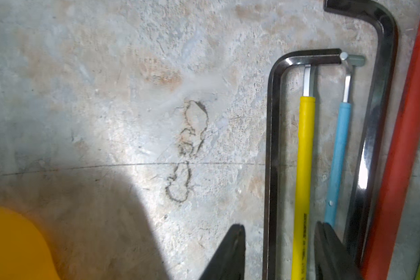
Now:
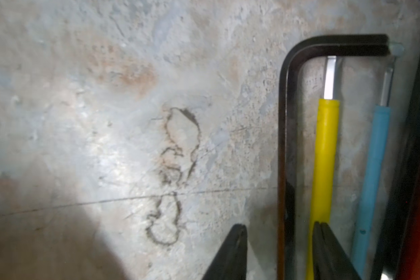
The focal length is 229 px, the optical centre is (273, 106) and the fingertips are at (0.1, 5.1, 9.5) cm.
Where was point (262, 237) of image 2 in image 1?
[249, 204]
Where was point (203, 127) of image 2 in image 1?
[210, 115]
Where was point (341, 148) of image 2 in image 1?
[315, 137]
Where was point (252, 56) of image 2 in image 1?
[247, 66]
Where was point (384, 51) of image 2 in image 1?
[342, 62]
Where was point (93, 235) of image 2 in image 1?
[130, 188]
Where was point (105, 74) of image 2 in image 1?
[150, 77]
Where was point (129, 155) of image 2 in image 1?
[159, 132]
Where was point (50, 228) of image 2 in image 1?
[104, 180]
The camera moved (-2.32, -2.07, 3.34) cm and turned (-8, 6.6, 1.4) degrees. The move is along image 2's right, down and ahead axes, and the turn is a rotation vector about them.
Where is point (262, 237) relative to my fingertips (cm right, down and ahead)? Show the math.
Same point in image 1: (249, 204)
Lens distortion: small
With the camera's turn undone = (249, 204) rotated by (8, -6.6, -1.4) degrees = (226, 170)
Parallax in y = 170 - 237 = -67 px
Pixels from centre = 170 - 106 = 64 px
Depth = (focal length * move down - pixels from centre * move ahead) / parallax = (229 * (-2.07) - 64 * 3.34) / (-67) = (-474.03 - 213.76) / (-67) = -687.79 / (-67) = 10.3 cm
Right of the camera ≈ -0.5 cm
Down from the camera ≈ 5.5 cm
Offset = (right, down, depth) - fingertips = (-0.5, 5.5, 10.3) - (0.1, 5.1, 9.5) = (-0.6, 0.4, 0.8) cm
Is that point where the fingertips would close? yes
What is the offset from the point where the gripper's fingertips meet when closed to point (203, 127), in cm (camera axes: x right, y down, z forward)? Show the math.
Same point in image 1: (210, 115)
Lens distortion: small
With the camera's turn undone = (210, 115) rotated by (8, -6.6, -1.4) degrees = (180, 85)
Parallax in y = 85 - 127 = -42 px
Pixels from centre = 85 - 106 = -21 px
Depth = (focal length * move down - pixels from centre * move ahead) / parallax = (229 * (-2.07) - (-21) * 3.34) / (-42) = (-474.03 - (-70.14)) / (-42) = -403.89 / (-42) = 9.6 cm
Right of the camera = (x - centre x) * depth / focal length = (203 - 273) * 9.6 / 229 = -2.9 cm
Down from the camera = (y - centre y) * depth / focal length = (127 - 106) * 9.6 / 229 = 0.9 cm
Offset = (right, down, depth) - fingertips = (-2.9, 0.9, 9.6) - (0.1, 5.1, 9.5) = (-3.0, -4.2, 0.1) cm
Is that point where the fingertips would close? no
